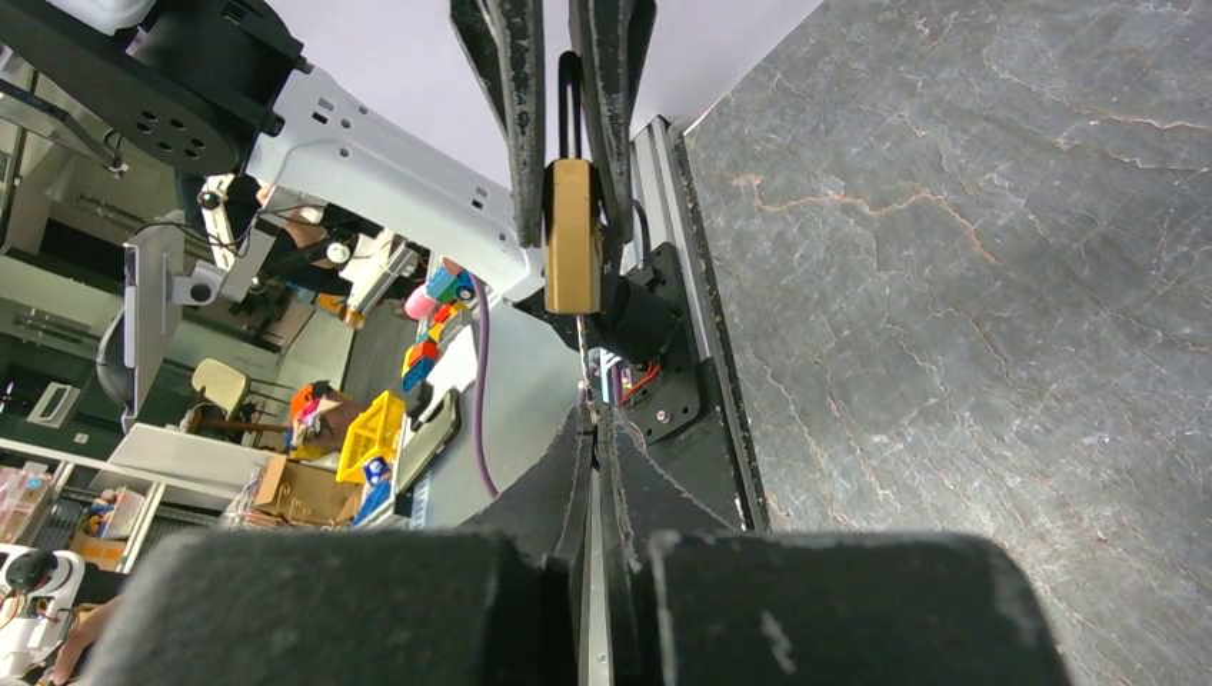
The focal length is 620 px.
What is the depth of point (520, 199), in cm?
12.6
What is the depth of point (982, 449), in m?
0.316
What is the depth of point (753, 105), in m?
0.588
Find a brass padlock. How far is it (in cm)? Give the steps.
Position in the image: (573, 236)
Edges: (573, 159), (573, 313)
Size in pixels = 313 - 159 = 154 px
Real size: about 3.1 cm
Distance = focal length * real size / size in pixels = 620 * 3.1 / 154 = 12.5 cm
